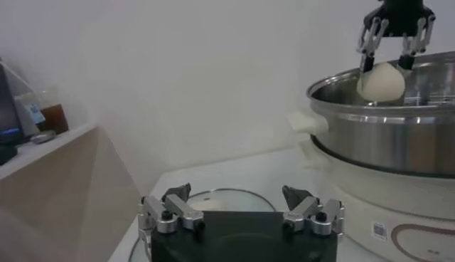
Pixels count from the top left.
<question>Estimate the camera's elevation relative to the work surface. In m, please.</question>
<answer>0.321</answer>
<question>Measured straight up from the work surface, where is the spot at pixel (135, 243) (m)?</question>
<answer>0.000</answer>
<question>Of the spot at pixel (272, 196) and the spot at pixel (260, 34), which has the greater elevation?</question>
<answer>spot at pixel (260, 34)</answer>
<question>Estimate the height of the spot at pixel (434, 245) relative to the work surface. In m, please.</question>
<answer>0.065</answer>
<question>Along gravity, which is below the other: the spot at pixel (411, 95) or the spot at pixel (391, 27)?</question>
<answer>spot at pixel (411, 95)</answer>
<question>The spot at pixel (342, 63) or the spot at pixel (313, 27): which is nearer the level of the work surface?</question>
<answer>spot at pixel (342, 63)</answer>
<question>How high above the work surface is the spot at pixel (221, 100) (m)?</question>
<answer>0.180</answer>
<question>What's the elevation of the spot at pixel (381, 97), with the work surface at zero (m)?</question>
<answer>0.181</answer>
